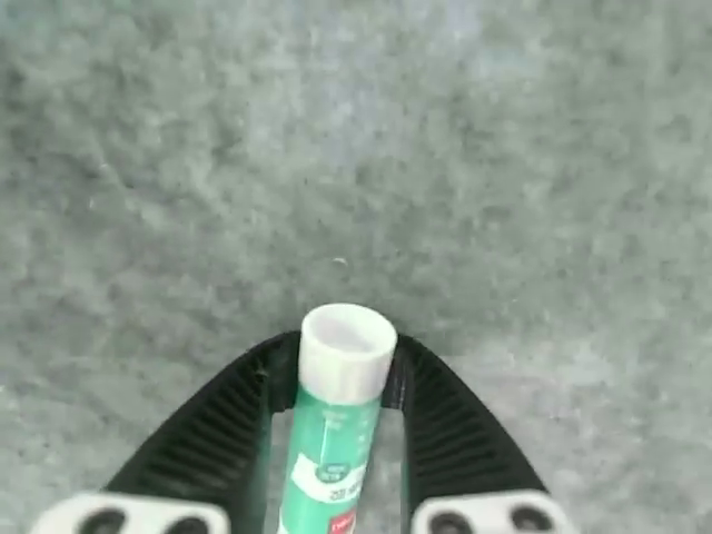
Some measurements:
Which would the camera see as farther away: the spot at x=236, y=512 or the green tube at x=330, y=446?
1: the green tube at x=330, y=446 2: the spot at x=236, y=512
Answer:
1
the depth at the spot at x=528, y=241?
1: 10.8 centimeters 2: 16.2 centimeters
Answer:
1
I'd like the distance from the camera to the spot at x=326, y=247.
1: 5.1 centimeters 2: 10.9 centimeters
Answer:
2
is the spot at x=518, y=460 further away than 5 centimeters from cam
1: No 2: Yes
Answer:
2
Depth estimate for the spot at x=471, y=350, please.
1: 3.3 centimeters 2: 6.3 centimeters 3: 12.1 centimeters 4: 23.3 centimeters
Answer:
3
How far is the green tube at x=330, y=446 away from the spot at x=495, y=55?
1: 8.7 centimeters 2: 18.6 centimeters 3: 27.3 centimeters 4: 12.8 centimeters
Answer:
1
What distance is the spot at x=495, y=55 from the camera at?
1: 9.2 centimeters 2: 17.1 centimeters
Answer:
1
